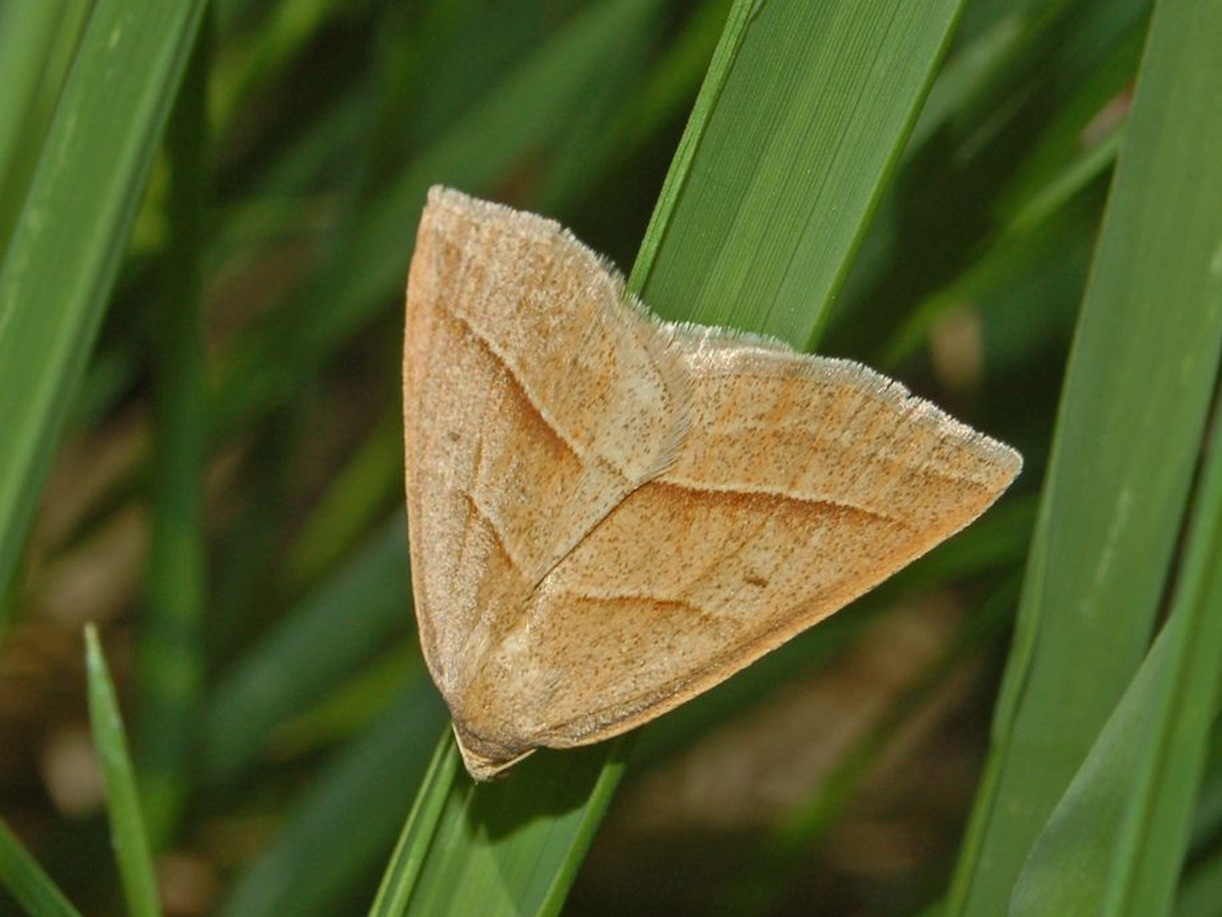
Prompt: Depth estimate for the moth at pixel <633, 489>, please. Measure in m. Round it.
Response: 0.06 m or so.

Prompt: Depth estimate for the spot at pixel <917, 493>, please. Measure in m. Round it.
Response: 0.06 m or so.

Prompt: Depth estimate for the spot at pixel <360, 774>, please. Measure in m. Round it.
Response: 0.08 m or so.

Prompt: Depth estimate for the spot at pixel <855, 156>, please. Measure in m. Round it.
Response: 0.05 m or so.

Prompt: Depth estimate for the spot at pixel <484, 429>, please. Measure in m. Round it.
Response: 0.06 m or so.

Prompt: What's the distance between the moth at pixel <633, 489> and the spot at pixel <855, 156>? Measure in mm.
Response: Just about 13 mm.

